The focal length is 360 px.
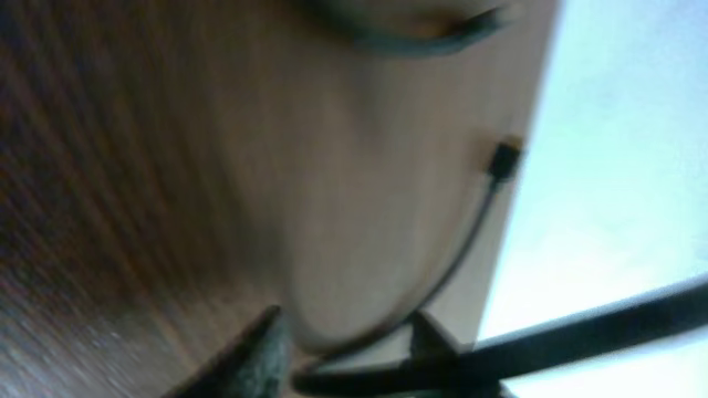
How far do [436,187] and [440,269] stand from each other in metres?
0.066

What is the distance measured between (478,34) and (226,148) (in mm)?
119

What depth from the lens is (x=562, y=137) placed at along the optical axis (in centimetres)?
25.0

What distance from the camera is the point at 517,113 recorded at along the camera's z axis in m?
0.219

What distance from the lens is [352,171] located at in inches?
4.59

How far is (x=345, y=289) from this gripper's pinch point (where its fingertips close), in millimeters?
44

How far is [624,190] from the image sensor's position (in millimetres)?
240

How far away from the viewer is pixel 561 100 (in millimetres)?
239

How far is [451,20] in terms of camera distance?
0.129 metres

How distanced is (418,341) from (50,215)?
0.259 feet

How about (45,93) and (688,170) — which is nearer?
(45,93)

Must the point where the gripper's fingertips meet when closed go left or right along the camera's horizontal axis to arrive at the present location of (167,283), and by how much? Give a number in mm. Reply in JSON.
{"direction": "left", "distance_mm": 41}

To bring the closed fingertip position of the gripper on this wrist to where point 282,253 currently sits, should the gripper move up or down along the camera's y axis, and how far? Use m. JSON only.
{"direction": "up", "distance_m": 0.018}

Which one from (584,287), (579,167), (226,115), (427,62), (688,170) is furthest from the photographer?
(584,287)

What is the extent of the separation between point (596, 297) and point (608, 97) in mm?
168

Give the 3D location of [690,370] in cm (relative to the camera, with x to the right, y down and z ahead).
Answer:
(25.7, 13.1, 27.3)

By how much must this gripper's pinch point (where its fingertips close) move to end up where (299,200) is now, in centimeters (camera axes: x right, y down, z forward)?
(-1.5, -3.4, 0.7)

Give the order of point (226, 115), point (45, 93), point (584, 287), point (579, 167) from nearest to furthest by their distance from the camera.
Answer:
point (45, 93) < point (226, 115) < point (579, 167) < point (584, 287)

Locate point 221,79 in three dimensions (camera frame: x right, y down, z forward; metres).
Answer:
(-0.027, -0.025, 0.073)

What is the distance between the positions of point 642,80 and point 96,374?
27.6 cm

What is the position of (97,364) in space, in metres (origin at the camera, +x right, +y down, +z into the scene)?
(-0.054, 0.034, 0.074)

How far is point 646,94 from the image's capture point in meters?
0.206

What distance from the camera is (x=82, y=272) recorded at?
0.215ft

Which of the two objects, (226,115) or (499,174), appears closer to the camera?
(226,115)

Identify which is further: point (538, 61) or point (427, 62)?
point (538, 61)

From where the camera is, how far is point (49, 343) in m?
0.066

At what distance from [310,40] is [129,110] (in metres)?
0.043
